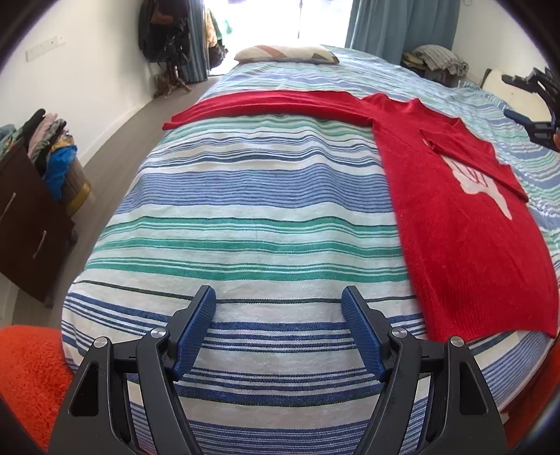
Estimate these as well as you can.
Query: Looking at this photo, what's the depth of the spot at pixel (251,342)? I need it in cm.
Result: 10.2 centimetres
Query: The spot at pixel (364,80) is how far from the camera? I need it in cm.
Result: 48.8 centimetres
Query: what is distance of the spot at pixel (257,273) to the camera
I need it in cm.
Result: 12.9 centimetres
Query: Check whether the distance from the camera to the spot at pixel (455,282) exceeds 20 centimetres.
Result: nope
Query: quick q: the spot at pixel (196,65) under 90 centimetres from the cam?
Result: nope
